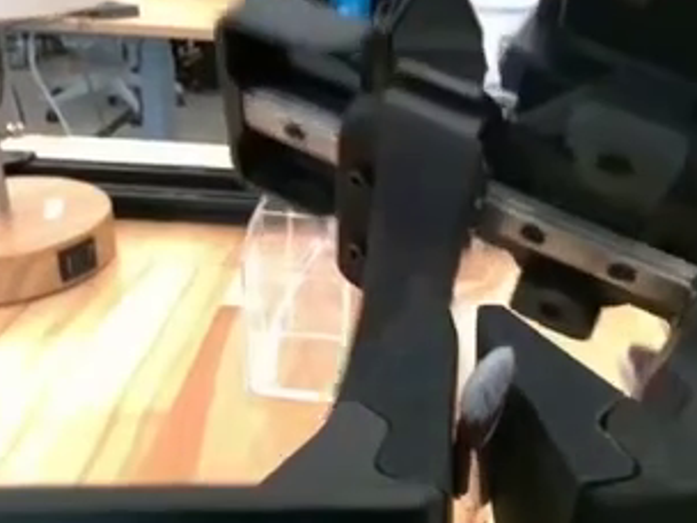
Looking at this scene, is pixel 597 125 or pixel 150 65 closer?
pixel 597 125

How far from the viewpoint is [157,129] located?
2077 mm

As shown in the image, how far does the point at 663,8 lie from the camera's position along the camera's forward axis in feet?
0.412

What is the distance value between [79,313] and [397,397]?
0.420 meters

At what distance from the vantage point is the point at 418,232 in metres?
0.144

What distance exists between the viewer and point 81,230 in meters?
0.491

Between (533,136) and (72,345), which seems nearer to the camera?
(533,136)

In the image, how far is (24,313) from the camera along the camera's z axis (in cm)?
46.0

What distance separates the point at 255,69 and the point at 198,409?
0.816ft

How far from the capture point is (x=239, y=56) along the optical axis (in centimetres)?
16.6

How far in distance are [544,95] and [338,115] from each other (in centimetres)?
4.6

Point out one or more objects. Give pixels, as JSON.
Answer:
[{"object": "clear holder", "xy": [294, 294]}]

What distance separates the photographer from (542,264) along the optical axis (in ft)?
0.557

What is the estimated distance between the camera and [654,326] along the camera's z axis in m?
0.458

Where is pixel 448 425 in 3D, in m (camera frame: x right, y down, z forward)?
(0.010, 0.016, 0.072)

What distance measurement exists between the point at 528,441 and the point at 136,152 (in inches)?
26.38

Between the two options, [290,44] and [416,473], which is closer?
[416,473]

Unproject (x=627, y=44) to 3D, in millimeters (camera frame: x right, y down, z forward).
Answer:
(53, -41, 134)
